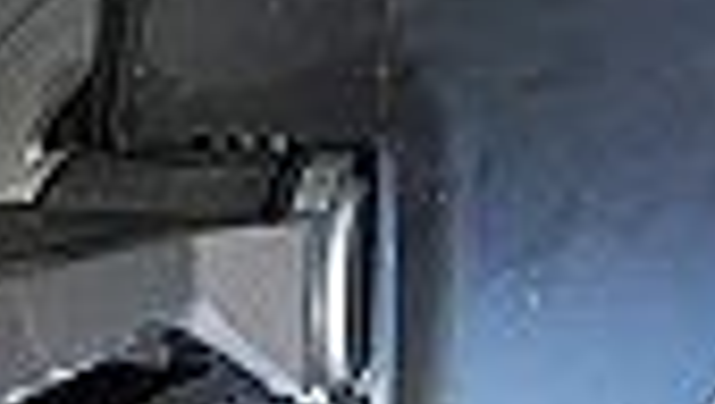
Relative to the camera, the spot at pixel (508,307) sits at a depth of 394 mm.
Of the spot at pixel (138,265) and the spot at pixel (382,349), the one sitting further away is the spot at pixel (382,349).
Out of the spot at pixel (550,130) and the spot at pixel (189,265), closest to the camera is the spot at pixel (189,265).
